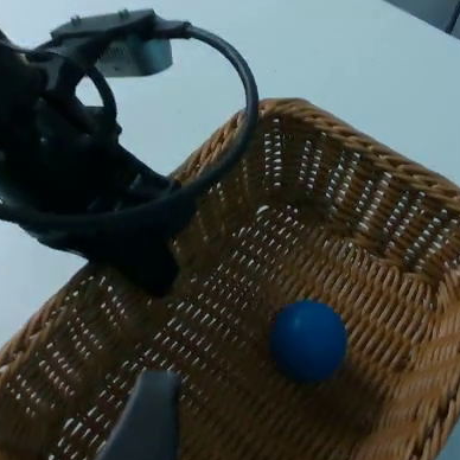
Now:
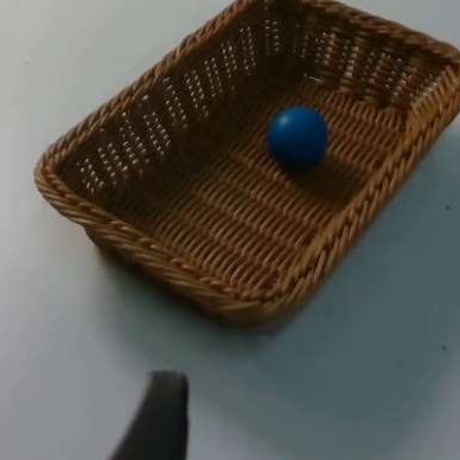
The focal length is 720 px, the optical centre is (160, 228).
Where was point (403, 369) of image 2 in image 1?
out of view
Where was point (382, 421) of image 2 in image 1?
out of view
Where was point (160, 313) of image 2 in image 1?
out of view
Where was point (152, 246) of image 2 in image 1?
out of view
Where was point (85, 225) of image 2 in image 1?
out of view
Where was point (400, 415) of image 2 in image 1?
out of view
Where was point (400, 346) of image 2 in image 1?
out of view
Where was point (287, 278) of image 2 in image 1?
out of view
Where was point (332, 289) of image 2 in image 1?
out of view
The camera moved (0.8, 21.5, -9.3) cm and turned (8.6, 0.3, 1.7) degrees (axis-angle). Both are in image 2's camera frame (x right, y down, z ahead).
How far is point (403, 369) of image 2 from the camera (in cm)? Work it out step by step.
Same point in image 1: out of view, so can't triangulate
Estimated depth ≈ 43.4 cm
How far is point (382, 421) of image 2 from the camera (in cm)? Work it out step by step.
Same point in image 1: out of view, so can't triangulate
Estimated depth ≈ 41.1 cm
